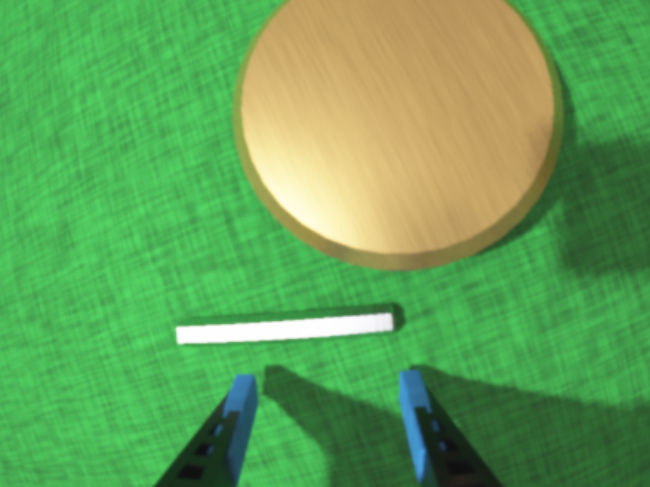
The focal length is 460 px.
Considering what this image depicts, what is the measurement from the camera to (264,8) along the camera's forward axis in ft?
0.483

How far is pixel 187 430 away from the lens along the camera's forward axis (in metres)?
0.149

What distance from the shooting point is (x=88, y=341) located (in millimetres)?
156

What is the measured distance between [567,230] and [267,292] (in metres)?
0.097

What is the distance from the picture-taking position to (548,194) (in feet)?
0.429

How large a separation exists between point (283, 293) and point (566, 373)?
0.308ft

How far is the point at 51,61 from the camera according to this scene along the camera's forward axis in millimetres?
163

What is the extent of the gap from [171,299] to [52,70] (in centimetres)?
11.2

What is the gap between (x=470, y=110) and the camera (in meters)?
0.102

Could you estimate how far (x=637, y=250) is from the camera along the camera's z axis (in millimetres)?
125

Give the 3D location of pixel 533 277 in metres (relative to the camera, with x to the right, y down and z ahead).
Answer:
(0.064, 0.011, 0.131)

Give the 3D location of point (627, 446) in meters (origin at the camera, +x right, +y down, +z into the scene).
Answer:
(0.102, 0.070, 0.124)

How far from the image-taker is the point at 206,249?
0.148m

